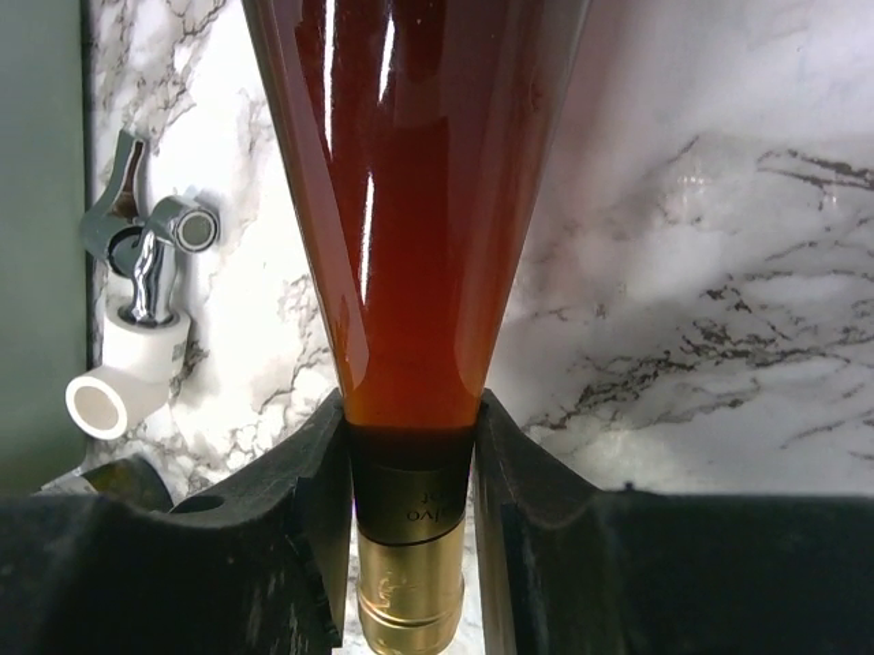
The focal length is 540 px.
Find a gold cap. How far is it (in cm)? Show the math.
Pixel: (411, 586)
Endpoints: (358, 587), (463, 587)
Apparent size = 463 - 358 = 105 px
Real size ~ 2.7 cm
Depth = focal length * real size / apparent size = 540 * 2.7 / 105 = 13.9 cm
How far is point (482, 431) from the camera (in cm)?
11.9
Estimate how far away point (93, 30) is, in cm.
25.9
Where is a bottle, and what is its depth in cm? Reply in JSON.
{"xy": [414, 108], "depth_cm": 7.5}
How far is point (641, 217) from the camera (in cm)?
12.6
